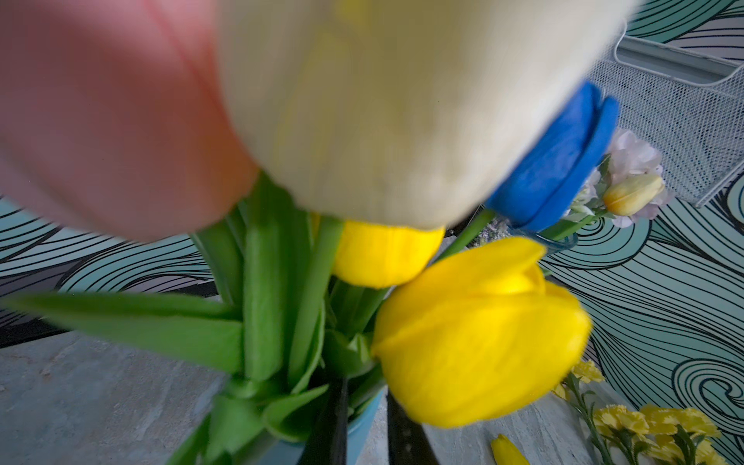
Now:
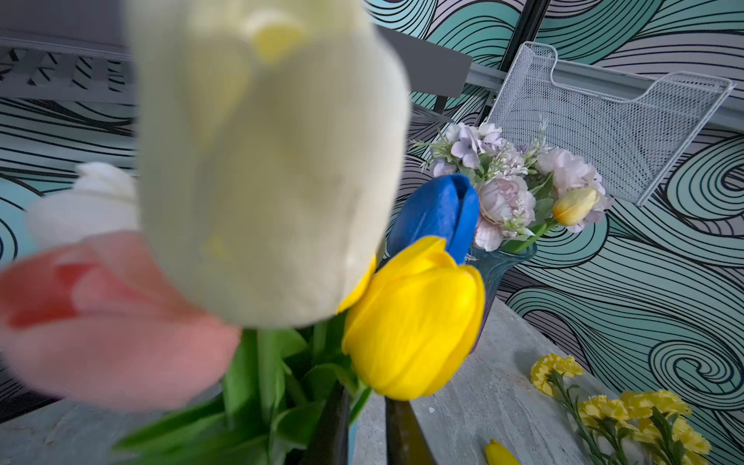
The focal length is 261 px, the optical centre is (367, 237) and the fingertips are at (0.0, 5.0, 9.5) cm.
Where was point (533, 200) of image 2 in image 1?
[596, 175]
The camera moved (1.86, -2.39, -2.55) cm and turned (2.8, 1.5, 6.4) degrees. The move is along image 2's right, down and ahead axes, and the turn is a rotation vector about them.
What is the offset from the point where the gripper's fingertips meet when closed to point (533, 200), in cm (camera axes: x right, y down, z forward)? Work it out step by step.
Match in image 1: (596, 175)
Lens distortion: small
Corrected for the turn = (596, 175) rotated by (-2.8, -1.5, -6.4) degrees = (574, 166)
Parallax in x = 574 - 533 = 41 px
Pixels from centre = 574 - 367 = 207 px
Depth = (focal length · move right - pixels from centre · move ahead) / parallax = (261 · 1.86 - 207 · (-2.55)) / 41 = (485.46 - (-527.85)) / 41 = 1013.31 / 41 = 24.7 cm
Right of the camera ≈ 15.8 cm
Down from the camera ≈ -3.3 cm
Offset = (right, down, depth) - fingertips = (15.8, -3.3, 24.7) - (0.0, 5.0, 9.5) = (15.8, -8.3, 15.2) cm
Between the fingers? no
